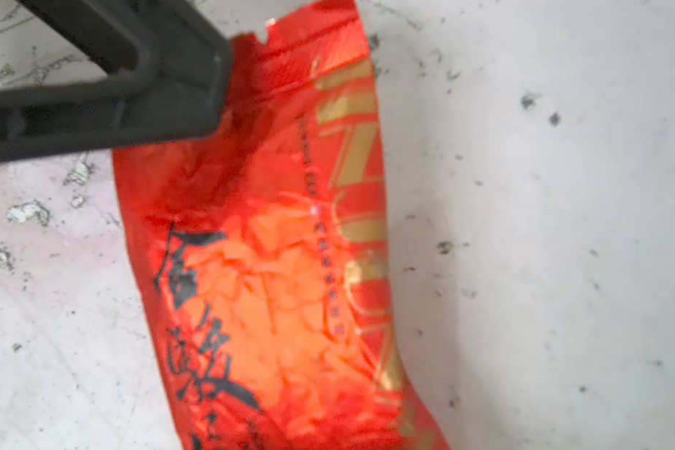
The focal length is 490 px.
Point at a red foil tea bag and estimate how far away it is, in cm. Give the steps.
Location: (286, 310)
Opposite edges: (154, 346), (390, 289)
Apparent span = √((390 − 154)² + (346 − 289)²) = 243 px
True span ≈ 4.4 cm
Depth = focal length × true span ÷ apparent span = 490 × 4.4 ÷ 243 = 8.9 cm
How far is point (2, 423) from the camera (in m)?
0.142
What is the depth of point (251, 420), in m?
0.082
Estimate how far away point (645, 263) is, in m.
0.093
